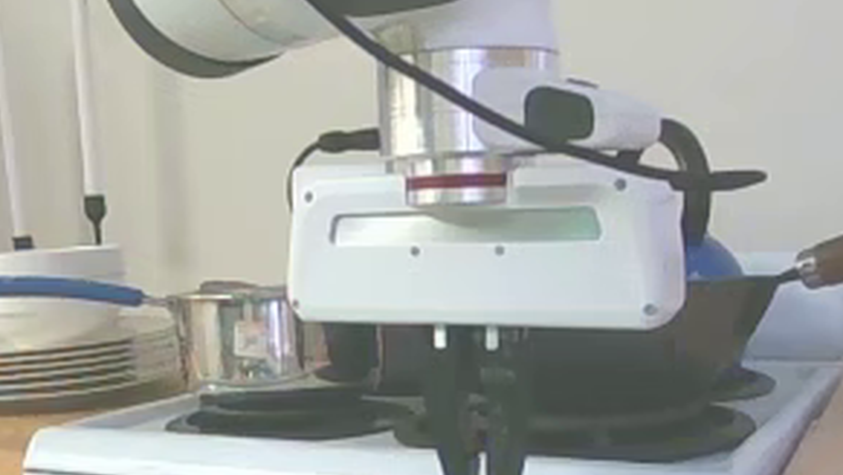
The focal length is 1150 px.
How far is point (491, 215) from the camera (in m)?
0.531
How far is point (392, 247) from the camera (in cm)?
55.7
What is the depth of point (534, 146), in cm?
49.6
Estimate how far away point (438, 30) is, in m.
0.501
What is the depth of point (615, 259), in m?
0.499
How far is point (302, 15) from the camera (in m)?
0.457
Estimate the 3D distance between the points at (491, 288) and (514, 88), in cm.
9.2
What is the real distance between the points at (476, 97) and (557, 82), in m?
0.048
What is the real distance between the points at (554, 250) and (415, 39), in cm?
11.2
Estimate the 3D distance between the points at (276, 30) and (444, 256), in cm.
13.3
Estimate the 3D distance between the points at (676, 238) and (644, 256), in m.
0.029
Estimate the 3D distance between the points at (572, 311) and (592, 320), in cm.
1.0
